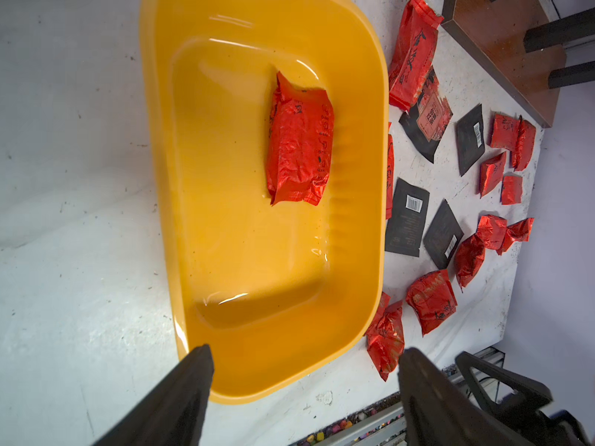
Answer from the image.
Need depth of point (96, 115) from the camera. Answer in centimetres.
15.8 cm
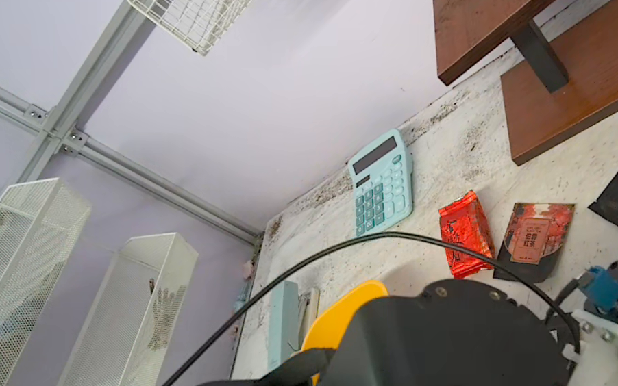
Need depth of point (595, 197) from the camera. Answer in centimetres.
41.8 cm
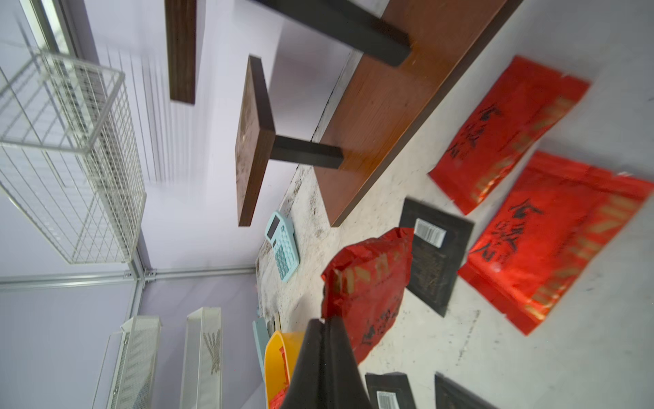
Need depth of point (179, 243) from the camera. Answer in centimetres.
73.1 cm
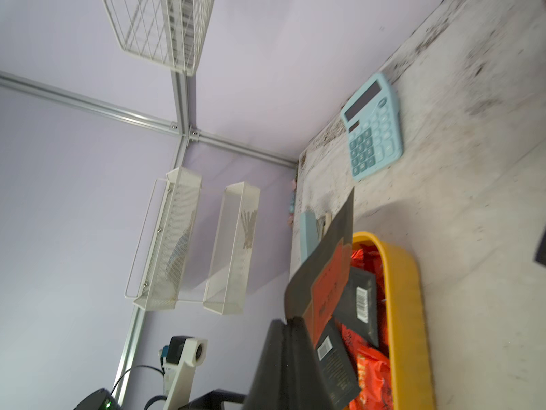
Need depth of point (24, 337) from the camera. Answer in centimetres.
58.5 cm
